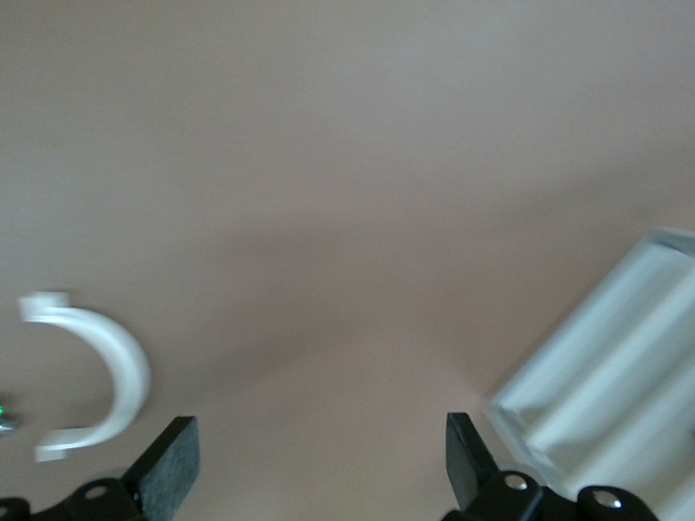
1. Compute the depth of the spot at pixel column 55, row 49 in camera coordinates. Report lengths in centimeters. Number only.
38.0
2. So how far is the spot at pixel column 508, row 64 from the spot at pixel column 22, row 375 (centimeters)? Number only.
61.3
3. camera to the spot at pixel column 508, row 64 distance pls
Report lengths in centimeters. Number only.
41.4
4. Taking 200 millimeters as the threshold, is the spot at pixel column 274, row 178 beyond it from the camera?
yes
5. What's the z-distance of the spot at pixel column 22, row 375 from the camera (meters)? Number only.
0.462
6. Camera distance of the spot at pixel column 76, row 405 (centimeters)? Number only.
47.7
